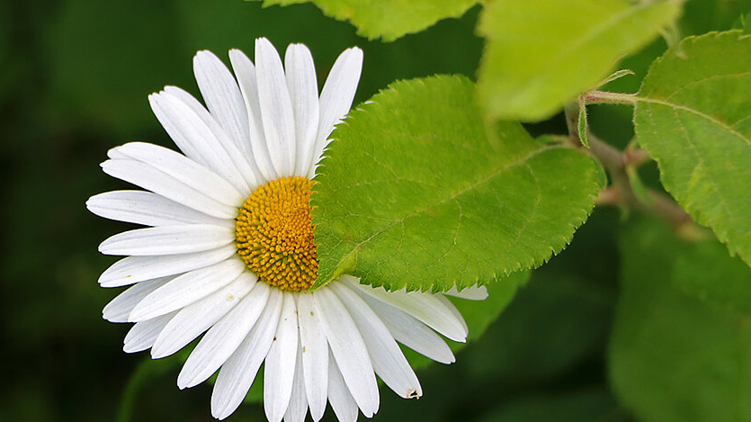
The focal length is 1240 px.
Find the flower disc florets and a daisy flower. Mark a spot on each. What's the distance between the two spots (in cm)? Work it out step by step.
Flower disc florets: pixel (279, 234), depth ≈ 17.8 cm
Daisy flower: pixel (257, 249), depth ≈ 18.0 cm
Difference in the image plane ≈ 0.4 cm
Depth difference = 18.0 − 17.8 = 0.2 cm
Distance = √(difference in the image plane² + depth difference²) = √(0.4² + 0.2²) = 0.4 cm
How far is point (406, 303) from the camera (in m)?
0.171
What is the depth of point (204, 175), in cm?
17.7
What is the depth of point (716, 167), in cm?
15.0
